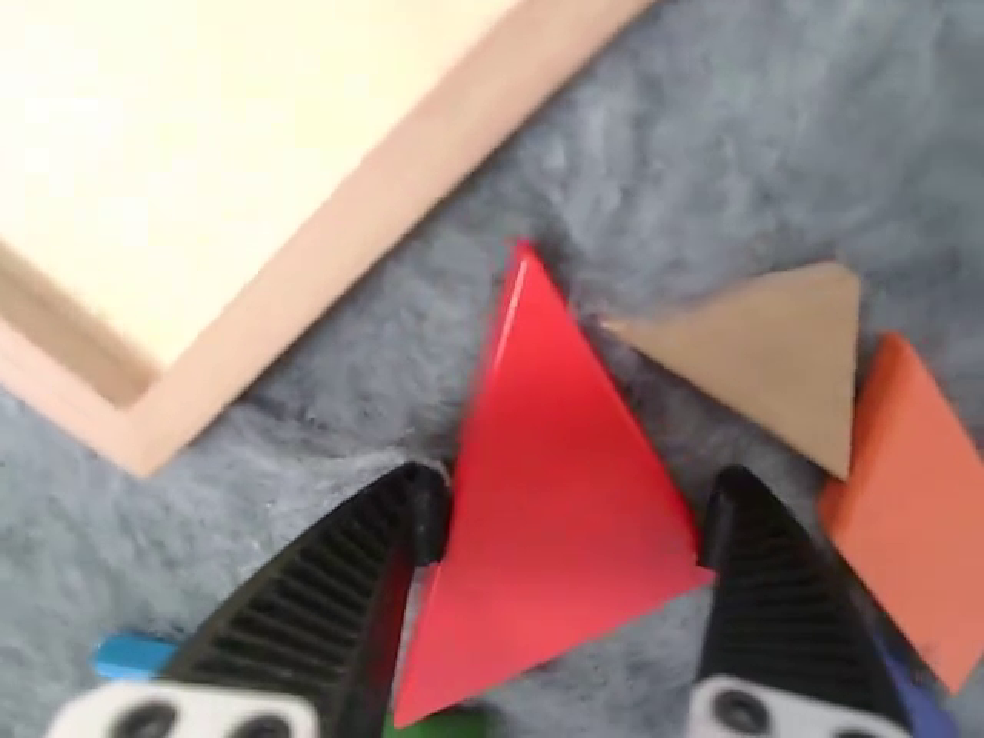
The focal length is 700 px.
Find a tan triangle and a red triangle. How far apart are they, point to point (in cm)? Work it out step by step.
Tan triangle: at (761, 362), depth ≈ 10.0 cm
Red triangle: at (546, 509), depth ≈ 11.1 cm
Gap across the image ≈ 3.8 cm
Depth gap = 11.1 − 10.0 = 1.1 cm
Straight-line distance = √(gap across the image² + depth gap²) = √(3.8² + 1.1²) = 4.0 cm
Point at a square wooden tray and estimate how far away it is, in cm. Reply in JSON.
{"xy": [309, 262], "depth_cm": 9.2}
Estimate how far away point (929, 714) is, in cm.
12.6
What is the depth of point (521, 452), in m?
0.11
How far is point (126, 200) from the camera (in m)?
0.10
